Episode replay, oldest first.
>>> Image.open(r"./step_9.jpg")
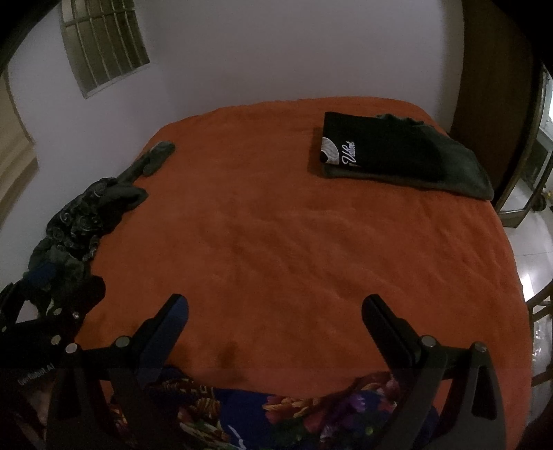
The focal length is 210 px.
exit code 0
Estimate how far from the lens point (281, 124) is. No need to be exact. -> 75 cm.
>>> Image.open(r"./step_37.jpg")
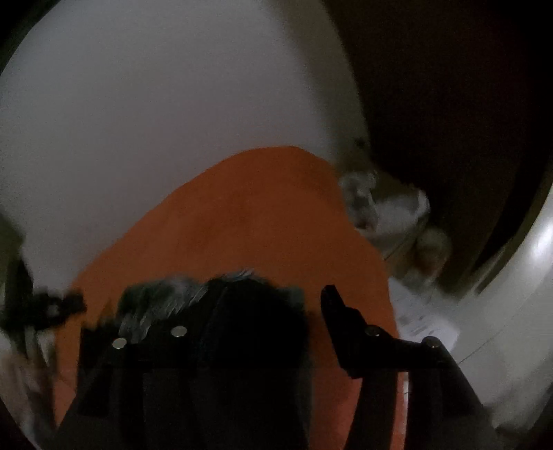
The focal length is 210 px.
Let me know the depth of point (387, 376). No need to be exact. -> 6 cm.
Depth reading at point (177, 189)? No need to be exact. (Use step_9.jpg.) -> 61 cm.
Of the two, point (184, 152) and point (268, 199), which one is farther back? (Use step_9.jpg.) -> Point (184, 152).
